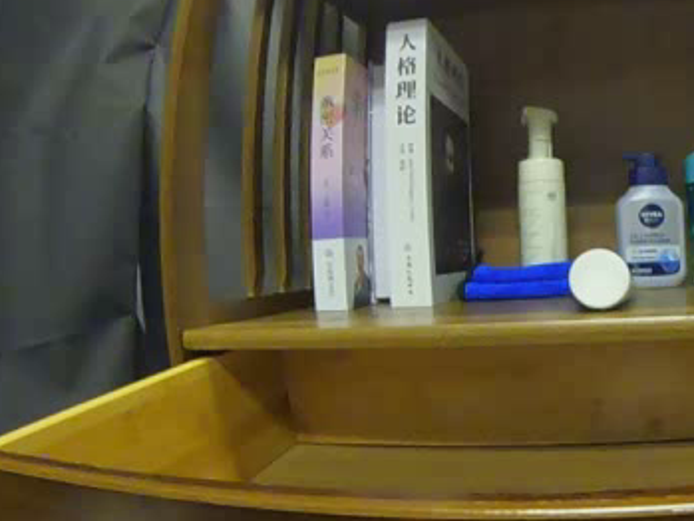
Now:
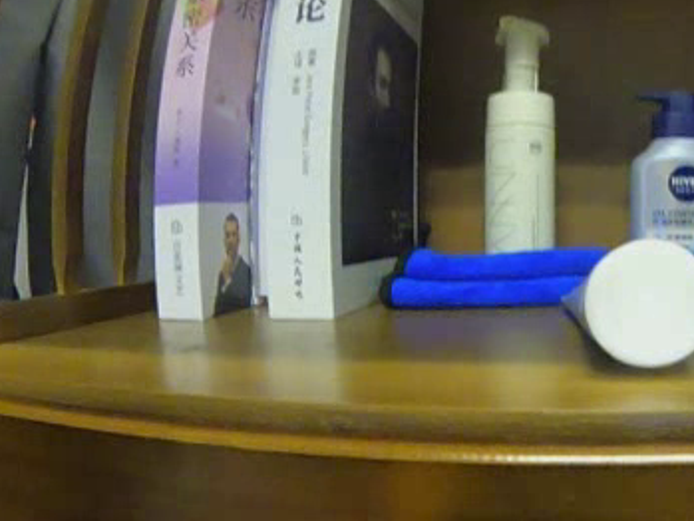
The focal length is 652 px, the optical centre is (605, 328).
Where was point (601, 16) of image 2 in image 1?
[599, 91]
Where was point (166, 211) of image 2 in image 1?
[321, 244]
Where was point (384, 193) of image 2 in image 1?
[454, 229]
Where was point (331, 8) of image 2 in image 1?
[418, 115]
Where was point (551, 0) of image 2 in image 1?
[562, 83]
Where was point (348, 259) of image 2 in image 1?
[438, 271]
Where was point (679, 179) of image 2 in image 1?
[646, 213]
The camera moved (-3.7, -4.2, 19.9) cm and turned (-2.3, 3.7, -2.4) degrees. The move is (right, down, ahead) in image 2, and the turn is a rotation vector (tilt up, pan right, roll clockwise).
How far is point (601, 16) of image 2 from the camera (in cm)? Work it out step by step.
Match in image 1: (599, 91)
Lens distortion: too large to triangulate
Depth ≈ 45.2 cm
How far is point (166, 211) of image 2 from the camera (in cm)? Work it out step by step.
Match in image 1: (321, 244)
Lens distortion: too large to triangulate
Depth ≈ 26.1 cm
